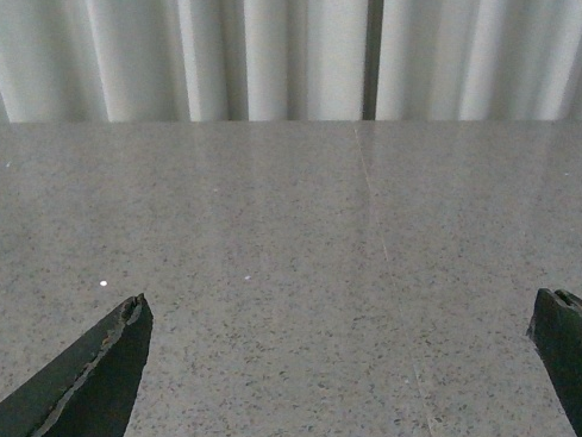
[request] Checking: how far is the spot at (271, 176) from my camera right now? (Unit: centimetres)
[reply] Approx. 50.8 centimetres.
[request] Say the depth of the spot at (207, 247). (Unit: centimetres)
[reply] Approx. 39.7 centimetres.
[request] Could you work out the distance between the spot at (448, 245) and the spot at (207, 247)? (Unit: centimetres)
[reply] Approx. 20.1 centimetres.
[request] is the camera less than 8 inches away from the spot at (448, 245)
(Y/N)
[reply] N.
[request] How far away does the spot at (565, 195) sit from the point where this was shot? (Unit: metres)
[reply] Approx. 0.468 metres.
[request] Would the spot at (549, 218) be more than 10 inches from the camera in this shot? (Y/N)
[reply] Y.
